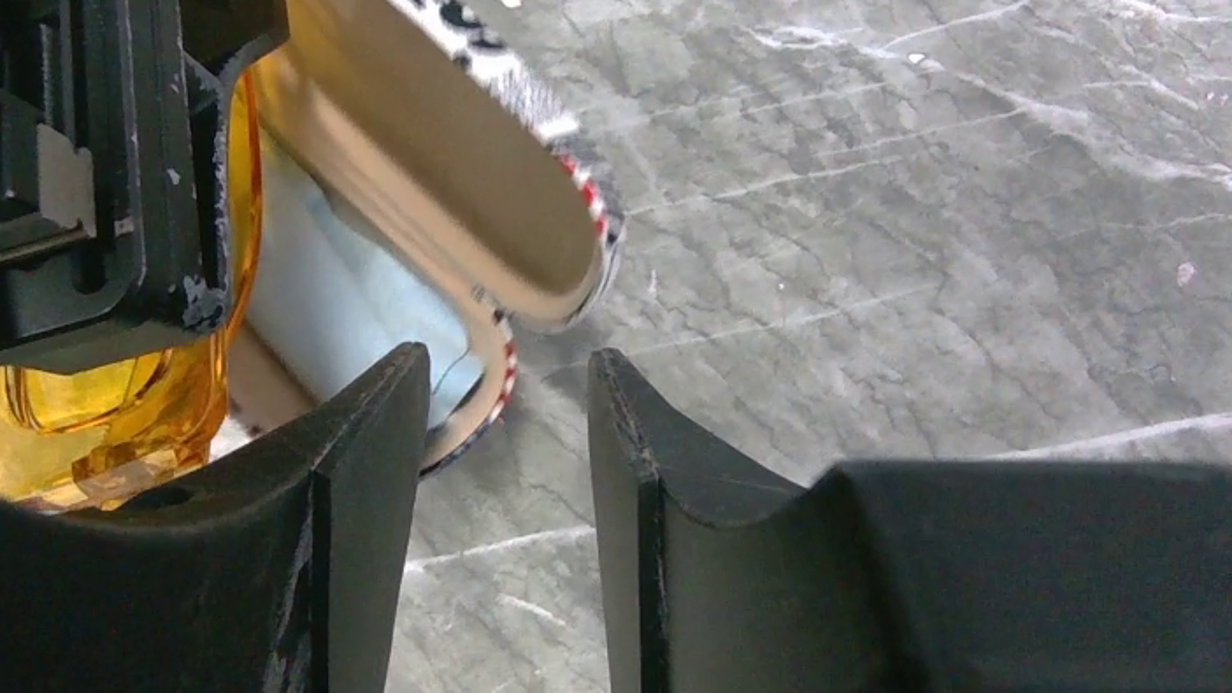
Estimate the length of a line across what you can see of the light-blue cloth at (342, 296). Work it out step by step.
Physical span ≈ 3.9 cm
Edge pixels: (284, 361), (386, 249)
Span in the image = √((386 − 284)² + (361 − 249)²) = 151 px
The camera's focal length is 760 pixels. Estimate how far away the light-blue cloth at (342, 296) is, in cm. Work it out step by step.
Distance = focal length × physical span ÷ span in the image = 760 × 3.9 ÷ 151 = 19.6 cm
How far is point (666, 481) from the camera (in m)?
0.079
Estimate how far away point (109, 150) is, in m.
0.073
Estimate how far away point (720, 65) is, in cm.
19.4
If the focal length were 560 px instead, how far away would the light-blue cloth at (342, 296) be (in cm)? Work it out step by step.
Distance = focal length × physical span ÷ span in the image = 560 × 3.9 ÷ 151 = 14.5 cm
